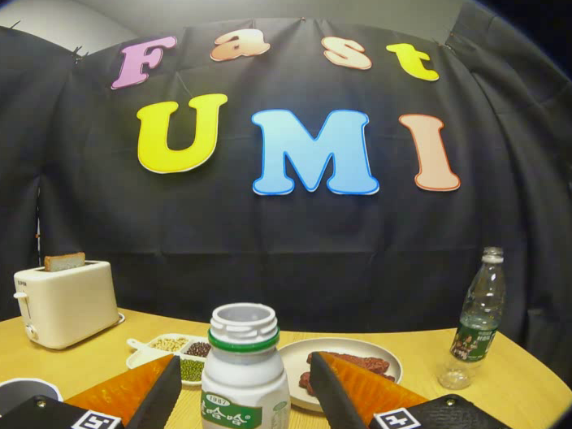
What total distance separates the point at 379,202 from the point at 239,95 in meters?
0.57

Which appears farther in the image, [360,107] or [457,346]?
[360,107]

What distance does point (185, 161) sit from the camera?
75.0 cm

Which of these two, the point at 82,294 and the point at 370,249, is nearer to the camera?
the point at 82,294

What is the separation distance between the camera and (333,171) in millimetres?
713

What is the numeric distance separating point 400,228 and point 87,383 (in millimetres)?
783

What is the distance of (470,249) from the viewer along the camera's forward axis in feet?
2.16

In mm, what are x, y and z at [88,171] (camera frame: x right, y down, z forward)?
(-698, -217, 770)

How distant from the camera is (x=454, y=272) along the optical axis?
65.2 centimetres

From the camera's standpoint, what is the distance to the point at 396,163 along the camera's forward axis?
0.71m

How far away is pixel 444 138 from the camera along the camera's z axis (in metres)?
0.71

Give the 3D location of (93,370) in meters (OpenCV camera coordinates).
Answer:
(-0.298, 0.270, 0.263)

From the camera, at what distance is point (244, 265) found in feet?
2.25

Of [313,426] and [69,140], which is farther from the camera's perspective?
[69,140]

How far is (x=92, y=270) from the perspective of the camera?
1.408 feet

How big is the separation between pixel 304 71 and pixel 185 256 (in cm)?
78.3

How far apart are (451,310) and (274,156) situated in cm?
72.8
